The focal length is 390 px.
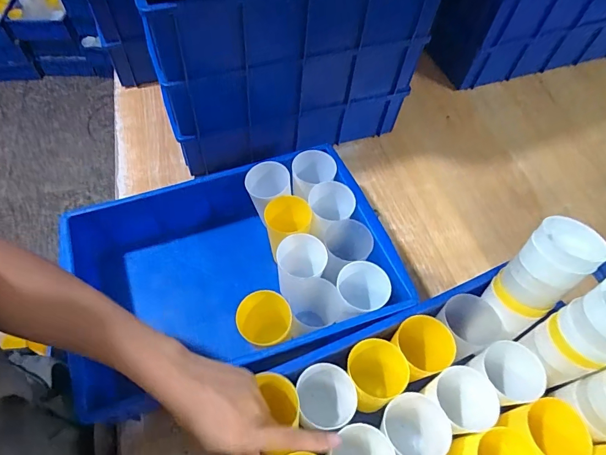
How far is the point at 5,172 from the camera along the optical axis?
152.5cm

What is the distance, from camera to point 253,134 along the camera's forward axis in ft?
2.185

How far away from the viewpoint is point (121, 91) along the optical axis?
77.1 centimetres

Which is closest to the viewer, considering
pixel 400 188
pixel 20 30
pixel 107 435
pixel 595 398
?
pixel 595 398

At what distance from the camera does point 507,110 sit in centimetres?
83.7

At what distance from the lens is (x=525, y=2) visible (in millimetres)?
699

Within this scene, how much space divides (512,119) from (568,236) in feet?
1.516

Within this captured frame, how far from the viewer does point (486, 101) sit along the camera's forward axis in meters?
0.843

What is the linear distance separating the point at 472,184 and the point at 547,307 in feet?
1.029

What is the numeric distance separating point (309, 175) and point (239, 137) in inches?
5.79

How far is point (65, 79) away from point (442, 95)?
1.813 m

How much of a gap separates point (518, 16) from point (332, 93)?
1.225 ft

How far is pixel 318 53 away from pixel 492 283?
379mm

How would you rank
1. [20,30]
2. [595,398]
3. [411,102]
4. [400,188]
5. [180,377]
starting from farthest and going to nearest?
[20,30] → [411,102] → [400,188] → [595,398] → [180,377]

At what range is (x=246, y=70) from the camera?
528 mm

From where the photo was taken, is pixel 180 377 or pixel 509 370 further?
pixel 509 370

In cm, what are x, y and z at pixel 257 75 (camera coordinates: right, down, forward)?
(-6.7, -21.9, 56.3)

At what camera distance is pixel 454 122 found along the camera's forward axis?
2.631ft

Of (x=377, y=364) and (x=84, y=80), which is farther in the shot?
(x=84, y=80)

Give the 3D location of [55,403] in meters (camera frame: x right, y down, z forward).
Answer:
(-0.269, 0.191, 0.403)

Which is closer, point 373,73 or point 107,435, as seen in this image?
point 107,435

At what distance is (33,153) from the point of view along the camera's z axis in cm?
162.5

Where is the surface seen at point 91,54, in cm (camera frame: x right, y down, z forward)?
(-96.1, -78.4, 170.0)
